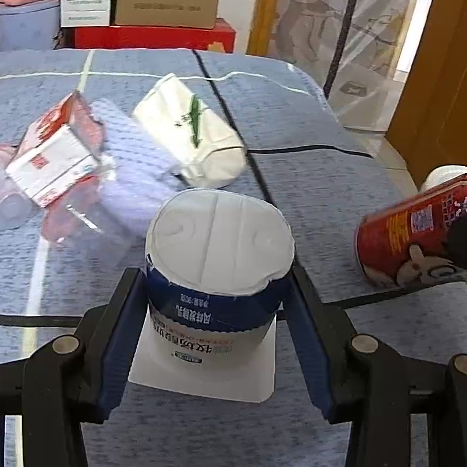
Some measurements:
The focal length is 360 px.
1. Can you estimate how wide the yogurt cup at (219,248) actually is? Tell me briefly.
Maybe 0.043 m.
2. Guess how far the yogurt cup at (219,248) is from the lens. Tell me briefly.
Close to 0.107 m.
